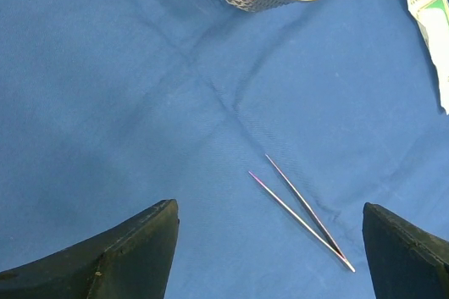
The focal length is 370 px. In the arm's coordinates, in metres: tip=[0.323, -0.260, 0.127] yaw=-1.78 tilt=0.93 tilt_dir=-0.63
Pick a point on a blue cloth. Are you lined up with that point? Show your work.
Blue cloth: at (114, 91)
Spot straight below the gripper: (193, 184)
Error right in the picture ≈ -0.048 m
Error up in the picture ≈ 0.057 m
Picture right, in the arm's axes = (cos(yaw), sin(yaw)) = (cos(-1.78), sin(-1.78)) = (-0.208, -0.978)
Picture up, in the arm's axes = (-sin(yaw), cos(yaw)) = (0.978, -0.208)
Move = error right × picture right + error up × picture up = -0.048 × (-0.208, -0.978) + 0.057 × (0.978, -0.208) = (0.066, 0.035) m
New position = tip + move = (0.323, -0.260) + (0.066, 0.035) = (0.389, -0.225) m
Distance to move = √(0.066² + 0.035²) = 0.075 m
Lined up (within 0.02 m)? 0.075 ≥ 0.02, so no
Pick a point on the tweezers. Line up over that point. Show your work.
Tweezers: at (331, 244)
Spot straight below the gripper: (193, 184)
Error right in the picture ≈ 0.117 m
Error up in the picture ≈ -0.056 m
Picture right, in the arm's axes = (cos(yaw), sin(yaw)) = (cos(-1.78), sin(-1.78)) = (-0.208, -0.978)
Picture up, in the arm's axes = (-sin(yaw), cos(yaw)) = (0.978, -0.208)
Move = error right × picture right + error up × picture up = 0.117 × (-0.208, -0.978) + (-0.056) × (0.978, -0.208) = (-0.079, -0.103) m
New position = tip + move = (0.323, -0.260) + (-0.079, -0.103) = (0.244, -0.363) m
Distance to move = √((-0.079)² + (-0.103)²) = 0.130 m
Lined up before moving (within 0.02 m)? 0.130 ≥ 0.02, so no
